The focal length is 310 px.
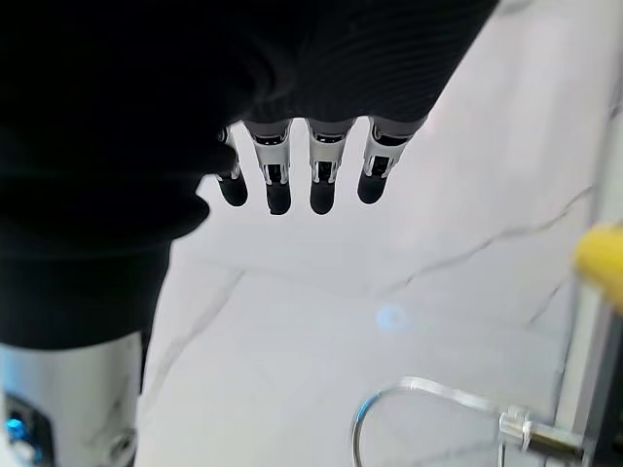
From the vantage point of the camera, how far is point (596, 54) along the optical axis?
538mm

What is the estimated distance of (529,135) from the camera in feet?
1.904

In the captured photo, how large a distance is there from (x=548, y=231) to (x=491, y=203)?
0.343 feet

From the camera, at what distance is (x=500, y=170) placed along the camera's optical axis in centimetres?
59.7

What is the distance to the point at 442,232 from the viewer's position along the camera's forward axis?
24.97 inches

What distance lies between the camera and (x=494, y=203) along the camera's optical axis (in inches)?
23.54

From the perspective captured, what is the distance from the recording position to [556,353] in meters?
0.542

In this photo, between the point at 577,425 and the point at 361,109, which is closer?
the point at 361,109

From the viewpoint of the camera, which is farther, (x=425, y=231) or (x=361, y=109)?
(x=425, y=231)

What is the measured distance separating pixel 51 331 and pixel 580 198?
0.735 meters

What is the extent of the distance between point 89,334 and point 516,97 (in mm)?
770

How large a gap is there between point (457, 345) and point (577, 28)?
632 mm

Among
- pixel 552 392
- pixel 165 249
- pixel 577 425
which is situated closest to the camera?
pixel 165 249

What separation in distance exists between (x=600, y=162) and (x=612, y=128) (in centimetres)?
5.8

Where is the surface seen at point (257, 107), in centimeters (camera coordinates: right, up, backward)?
(-0.9, 3.0, -6.6)

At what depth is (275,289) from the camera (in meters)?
0.769

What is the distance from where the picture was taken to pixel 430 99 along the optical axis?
0.068 m

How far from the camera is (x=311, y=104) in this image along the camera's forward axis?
6.7cm

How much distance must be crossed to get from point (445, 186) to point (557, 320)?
12.31 inches

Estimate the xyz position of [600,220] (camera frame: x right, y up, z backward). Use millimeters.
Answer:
(507, 49, -514)

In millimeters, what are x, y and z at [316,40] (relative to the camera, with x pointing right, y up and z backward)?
(3, 34, -50)

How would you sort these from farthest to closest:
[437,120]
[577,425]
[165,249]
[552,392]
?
[437,120] > [552,392] > [577,425] > [165,249]

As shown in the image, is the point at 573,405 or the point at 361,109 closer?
the point at 361,109
